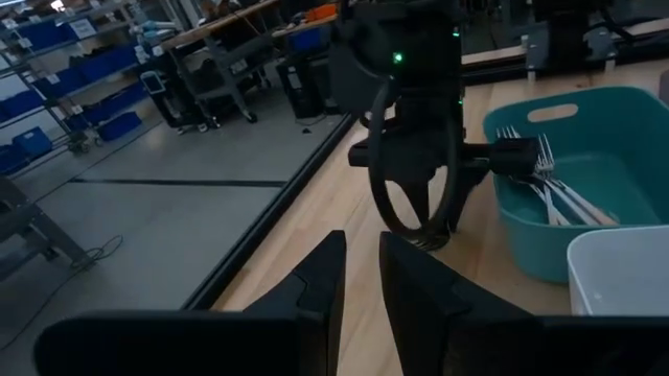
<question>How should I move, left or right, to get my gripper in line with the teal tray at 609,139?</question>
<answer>right</answer>
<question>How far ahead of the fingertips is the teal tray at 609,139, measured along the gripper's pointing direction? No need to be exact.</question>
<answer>275 mm</answer>
